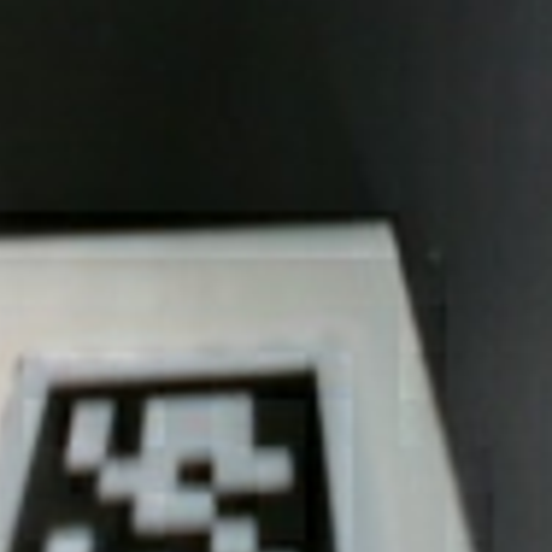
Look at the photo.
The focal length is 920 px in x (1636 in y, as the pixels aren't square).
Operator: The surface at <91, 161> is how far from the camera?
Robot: Depth: 84 mm.
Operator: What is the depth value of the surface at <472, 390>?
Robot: Estimated at 89 mm.
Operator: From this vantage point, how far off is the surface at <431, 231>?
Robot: Maybe 85 mm.
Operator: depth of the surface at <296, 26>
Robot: The surface at <296, 26> sits about 82 mm away.
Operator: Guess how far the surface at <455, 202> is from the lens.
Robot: 85 mm.
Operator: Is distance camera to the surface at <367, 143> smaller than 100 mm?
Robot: Yes
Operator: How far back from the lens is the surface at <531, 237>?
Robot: The depth is 85 mm.
